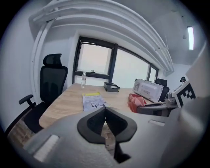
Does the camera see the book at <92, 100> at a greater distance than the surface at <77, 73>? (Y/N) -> N.
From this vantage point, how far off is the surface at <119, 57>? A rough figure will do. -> Approximately 1.27 meters.
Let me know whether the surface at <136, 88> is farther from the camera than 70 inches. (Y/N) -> N.
